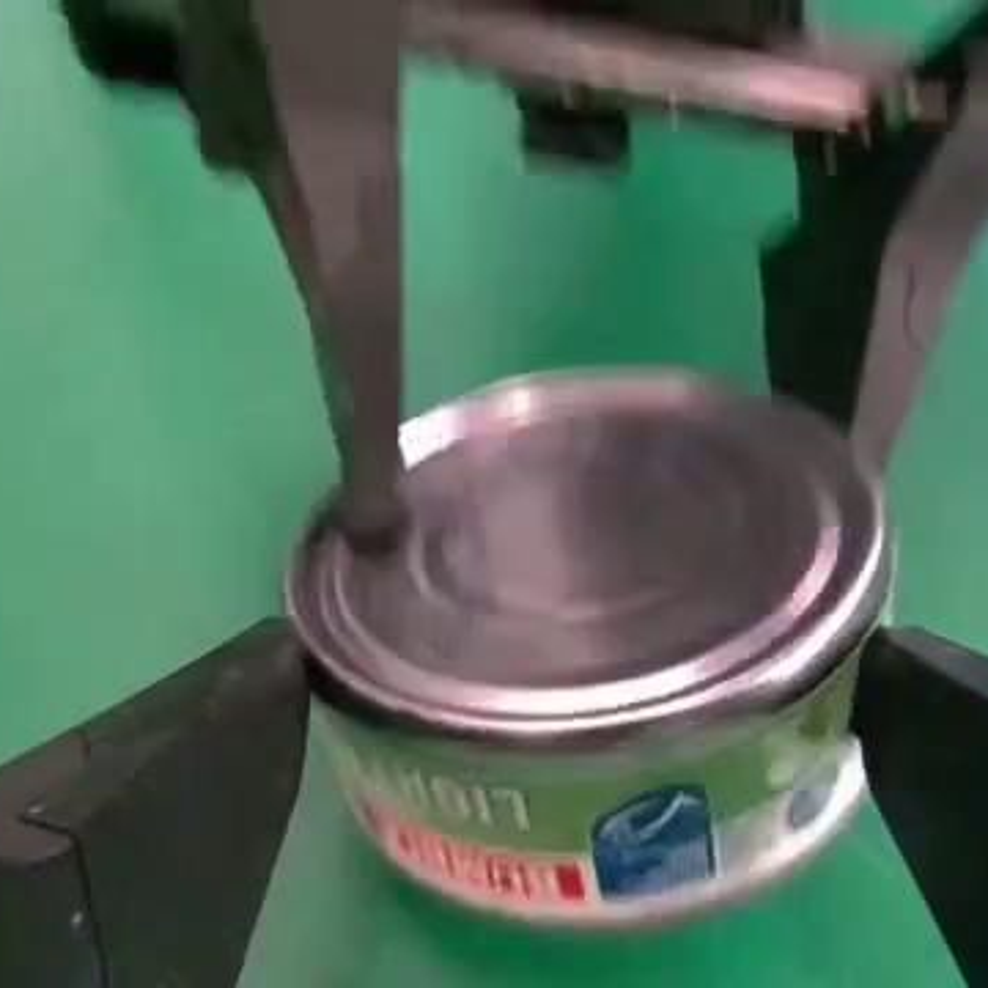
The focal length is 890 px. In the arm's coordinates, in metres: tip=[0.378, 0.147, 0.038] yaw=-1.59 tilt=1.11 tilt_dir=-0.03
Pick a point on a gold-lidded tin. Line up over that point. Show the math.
Gold-lidded tin: pixel (585, 657)
Where the gripper would land: (579, 660)
Gap right in the picture ≈ 0.001 m
Gap up in the picture ≈ 0.002 m
Picture right, in the arm's axes = (cos(yaw), sin(yaw)) = (cos(-1.59), sin(-1.59)) = (-0.019, -1.000)
Picture up, in the arm's axes = (-sin(yaw), cos(yaw)) = (1.000, -0.019)
Move = gap right × picture right + gap up × picture up = 0.001 × (-0.019, -1.000) + 0.002 × (1.000, -0.019) = (0.002, -0.001) m
New position = tip + move = (0.378, 0.147) + (0.002, -0.001) = (0.380, 0.146) m
Length of the move = √(0.002² + (-0.001)²) = 0.002 m
Lined up already (within 0.02 m)? 0.002 < 0.02, so yes
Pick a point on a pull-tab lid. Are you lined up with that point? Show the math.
Pull-tab lid: pixel (629, 580)
Where the gripper would land: (579, 660)
Gap right in the picture ≈ 0.009 m
Gap up in the picture ≈ 0.016 m
Picture right, in the arm's axes = (cos(yaw), sin(yaw)) = (cos(-1.59), sin(-1.59)) = (-0.019, -1.000)
Picture up, in the arm's axes = (-sin(yaw), cos(yaw)) = (1.000, -0.019)
Move = gap right × picture right + gap up × picture up = 0.009 × (-0.019, -1.000) + 0.016 × (1.000, -0.019) = (0.016, -0.009) m
New position = tip + move = (0.378, 0.147) + (0.016, -0.009) = (0.394, 0.138) m
Length of the move = √(0.016² + (-0.009)²) = 0.018 m
Lined up (within 0.02 m)? 0.018 < 0.02, so yes
